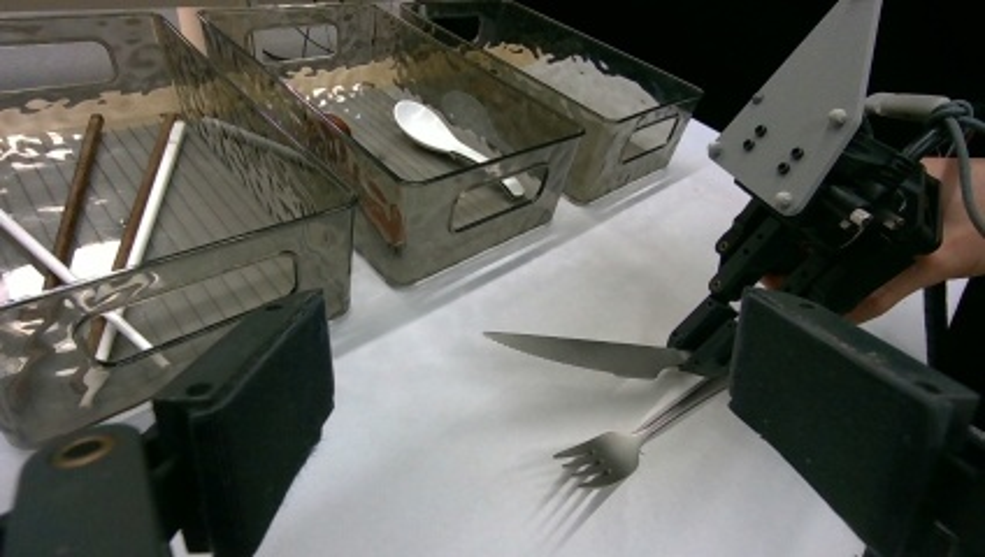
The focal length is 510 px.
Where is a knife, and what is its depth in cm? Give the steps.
Location: (628, 360)
Endpoints: (515, 348), (677, 365)
Size in pixels = √((677 − 515)² + (365 − 348)²) = 163 px
Physical size ≈ 9.2 cm
Distance = focal length × physical size / size in pixels = 510 × 9.2 / 163 = 28.8 cm
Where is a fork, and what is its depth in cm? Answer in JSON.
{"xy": [602, 463], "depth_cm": 24.7}
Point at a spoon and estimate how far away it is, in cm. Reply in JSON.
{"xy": [419, 121], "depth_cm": 42.5}
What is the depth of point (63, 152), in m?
0.334
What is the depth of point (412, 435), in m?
0.239
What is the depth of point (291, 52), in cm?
43.3
